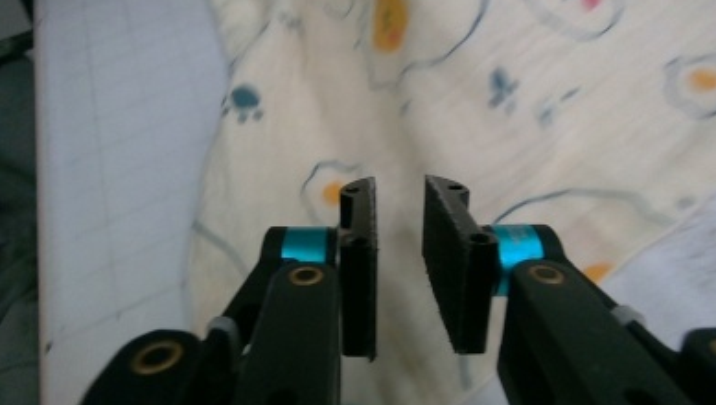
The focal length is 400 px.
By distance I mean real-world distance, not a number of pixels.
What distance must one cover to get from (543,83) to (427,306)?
4.09 inches

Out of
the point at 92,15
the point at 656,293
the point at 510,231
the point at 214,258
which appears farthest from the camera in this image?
the point at 92,15

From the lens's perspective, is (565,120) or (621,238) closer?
(621,238)

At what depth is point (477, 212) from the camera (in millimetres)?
139

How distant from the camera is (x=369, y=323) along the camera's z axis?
0.078m

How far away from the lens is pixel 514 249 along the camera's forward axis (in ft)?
0.252

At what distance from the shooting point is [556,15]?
180mm

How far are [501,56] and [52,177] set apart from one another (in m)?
0.203

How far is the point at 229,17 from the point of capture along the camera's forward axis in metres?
0.212

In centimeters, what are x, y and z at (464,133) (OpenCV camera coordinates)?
(4.2, -2.7, 15.5)

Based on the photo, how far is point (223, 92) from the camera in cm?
18.5

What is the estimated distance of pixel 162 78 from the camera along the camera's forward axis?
195 mm

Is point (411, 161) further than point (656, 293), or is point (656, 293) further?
point (411, 161)

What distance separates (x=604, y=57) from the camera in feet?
0.539

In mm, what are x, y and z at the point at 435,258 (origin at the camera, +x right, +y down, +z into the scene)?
(18, 13, 94)

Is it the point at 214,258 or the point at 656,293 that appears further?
the point at 214,258

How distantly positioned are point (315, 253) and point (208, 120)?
0.123 meters

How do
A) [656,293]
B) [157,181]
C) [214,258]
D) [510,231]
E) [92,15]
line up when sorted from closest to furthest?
[510,231] < [656,293] < [214,258] < [157,181] < [92,15]

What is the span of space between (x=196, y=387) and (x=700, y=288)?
13.9cm

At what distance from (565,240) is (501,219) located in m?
0.021

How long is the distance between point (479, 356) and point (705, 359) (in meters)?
0.063

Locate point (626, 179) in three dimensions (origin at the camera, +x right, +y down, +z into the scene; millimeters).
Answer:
(93, -8, 137)

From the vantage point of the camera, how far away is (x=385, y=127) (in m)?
0.162
